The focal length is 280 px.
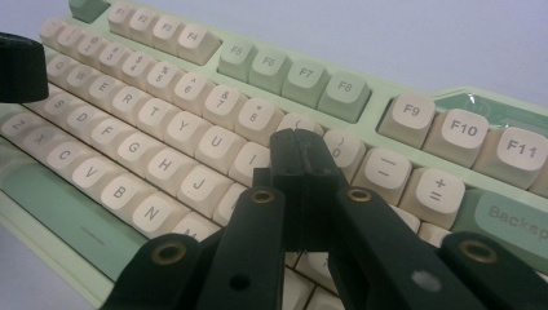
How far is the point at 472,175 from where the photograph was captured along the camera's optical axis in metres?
0.10

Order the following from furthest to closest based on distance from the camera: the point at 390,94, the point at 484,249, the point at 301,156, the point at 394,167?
the point at 390,94 → the point at 394,167 → the point at 301,156 → the point at 484,249

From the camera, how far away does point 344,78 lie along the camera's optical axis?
0.12m

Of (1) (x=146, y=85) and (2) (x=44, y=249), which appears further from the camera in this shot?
(1) (x=146, y=85)

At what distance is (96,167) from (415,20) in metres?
0.21

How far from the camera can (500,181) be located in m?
0.10

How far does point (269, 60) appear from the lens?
0.13 meters

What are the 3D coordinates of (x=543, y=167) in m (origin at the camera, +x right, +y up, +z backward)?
(0.093, -0.004, -0.097)

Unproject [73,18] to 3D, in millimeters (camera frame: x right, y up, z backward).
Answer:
(-133, 90, -185)

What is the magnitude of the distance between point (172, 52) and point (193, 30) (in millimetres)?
17

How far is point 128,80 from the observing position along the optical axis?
0.15 m

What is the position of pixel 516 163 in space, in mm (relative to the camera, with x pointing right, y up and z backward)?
(84, -3, -96)

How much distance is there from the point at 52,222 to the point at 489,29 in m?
0.26

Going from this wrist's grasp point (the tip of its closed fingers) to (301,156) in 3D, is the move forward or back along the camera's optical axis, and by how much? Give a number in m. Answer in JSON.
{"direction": "back", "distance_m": 0.037}

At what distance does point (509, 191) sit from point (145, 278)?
0.388ft

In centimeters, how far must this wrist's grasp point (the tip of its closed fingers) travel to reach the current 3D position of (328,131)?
2.1

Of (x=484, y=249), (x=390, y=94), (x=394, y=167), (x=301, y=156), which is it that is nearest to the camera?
(x=484, y=249)

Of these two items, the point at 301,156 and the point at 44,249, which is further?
the point at 44,249

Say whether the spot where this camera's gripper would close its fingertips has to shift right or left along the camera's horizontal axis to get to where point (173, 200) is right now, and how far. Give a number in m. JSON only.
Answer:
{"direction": "left", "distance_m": 0.050}

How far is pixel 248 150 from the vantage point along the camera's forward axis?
4.59 inches

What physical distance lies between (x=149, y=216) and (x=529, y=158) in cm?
13.9

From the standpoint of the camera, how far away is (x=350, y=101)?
0.12 meters

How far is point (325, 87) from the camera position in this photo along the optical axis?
0.12m

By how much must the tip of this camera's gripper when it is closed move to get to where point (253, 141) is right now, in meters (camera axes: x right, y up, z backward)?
(-0.017, 0.012, -0.010)

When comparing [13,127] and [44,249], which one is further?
[13,127]

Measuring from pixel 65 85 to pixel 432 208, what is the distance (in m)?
0.19

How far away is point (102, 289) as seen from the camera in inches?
4.10
